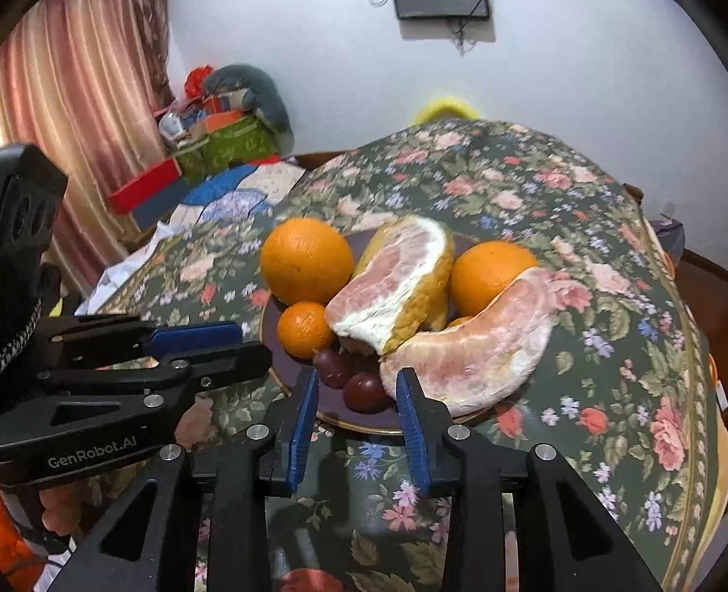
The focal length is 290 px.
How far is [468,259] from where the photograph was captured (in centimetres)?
17.4

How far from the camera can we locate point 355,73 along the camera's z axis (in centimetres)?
111.5

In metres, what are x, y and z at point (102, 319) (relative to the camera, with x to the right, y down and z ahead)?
(-0.148, 0.012, 0.117)

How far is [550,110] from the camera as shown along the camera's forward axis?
35.20 inches

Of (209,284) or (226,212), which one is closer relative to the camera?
(209,284)

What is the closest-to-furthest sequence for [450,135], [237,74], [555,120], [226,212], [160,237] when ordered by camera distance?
[450,135] < [160,237] < [226,212] < [555,120] < [237,74]

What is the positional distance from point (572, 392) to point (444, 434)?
0.412 ft

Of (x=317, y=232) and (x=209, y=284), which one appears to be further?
(x=209, y=284)

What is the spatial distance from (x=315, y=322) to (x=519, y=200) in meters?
0.314

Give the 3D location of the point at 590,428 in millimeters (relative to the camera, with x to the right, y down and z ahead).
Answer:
(136, 76, 122)

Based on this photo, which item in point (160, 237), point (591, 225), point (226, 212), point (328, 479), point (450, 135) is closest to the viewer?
point (328, 479)

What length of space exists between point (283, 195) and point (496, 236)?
0.725m

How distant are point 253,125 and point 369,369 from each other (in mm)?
1637

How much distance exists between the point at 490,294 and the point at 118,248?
169.7 cm

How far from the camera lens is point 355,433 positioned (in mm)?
150

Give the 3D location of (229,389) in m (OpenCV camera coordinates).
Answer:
(-0.091, 0.063, 0.178)

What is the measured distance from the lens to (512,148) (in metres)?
0.419

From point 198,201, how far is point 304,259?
85.8cm

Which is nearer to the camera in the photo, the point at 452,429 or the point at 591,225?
the point at 452,429

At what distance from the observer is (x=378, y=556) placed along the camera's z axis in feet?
0.313

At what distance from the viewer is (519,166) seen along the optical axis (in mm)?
387

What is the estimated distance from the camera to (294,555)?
97 mm

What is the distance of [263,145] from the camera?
4.696 feet
